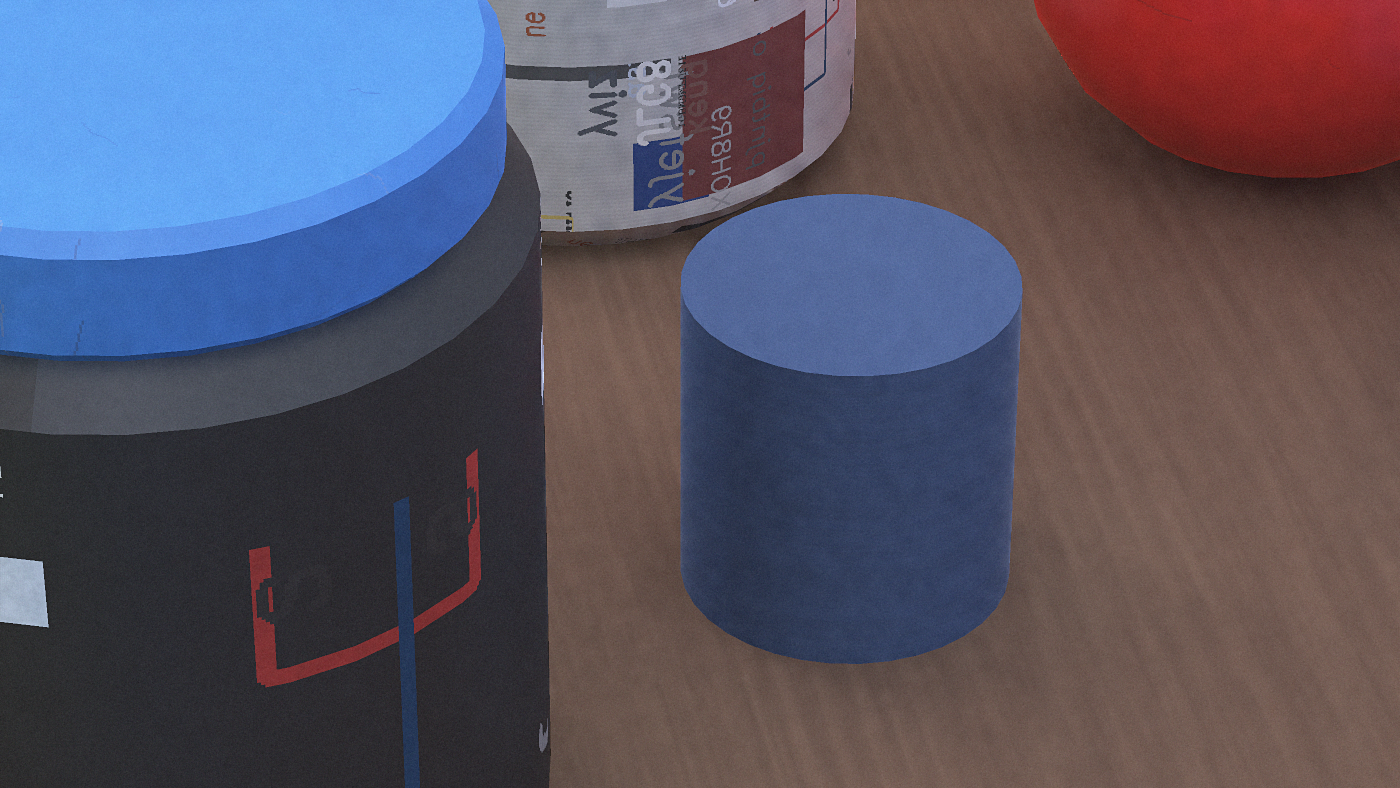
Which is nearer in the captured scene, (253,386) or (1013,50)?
(253,386)

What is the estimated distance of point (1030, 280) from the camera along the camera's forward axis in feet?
2.104

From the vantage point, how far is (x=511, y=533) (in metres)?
0.505

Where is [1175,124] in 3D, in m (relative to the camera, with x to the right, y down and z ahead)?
(0.064, -0.036, 0.642)

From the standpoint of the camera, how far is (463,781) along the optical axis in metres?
0.511

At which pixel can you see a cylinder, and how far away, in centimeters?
(848, 426), 55.1 centimeters

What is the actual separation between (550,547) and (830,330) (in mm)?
55

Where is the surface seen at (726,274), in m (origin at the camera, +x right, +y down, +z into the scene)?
(0.003, -0.014, 0.565)

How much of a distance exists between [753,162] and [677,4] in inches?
1.18

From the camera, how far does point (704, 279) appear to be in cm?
56.4

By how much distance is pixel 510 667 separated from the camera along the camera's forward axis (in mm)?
513

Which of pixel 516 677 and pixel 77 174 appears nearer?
pixel 77 174

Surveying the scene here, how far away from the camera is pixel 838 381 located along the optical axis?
547 millimetres

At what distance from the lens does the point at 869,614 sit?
1.856 feet

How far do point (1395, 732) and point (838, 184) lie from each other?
13.9 centimetres

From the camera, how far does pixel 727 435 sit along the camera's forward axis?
559mm

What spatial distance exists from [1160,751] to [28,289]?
0.526 ft

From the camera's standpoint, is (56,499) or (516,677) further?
(516,677)
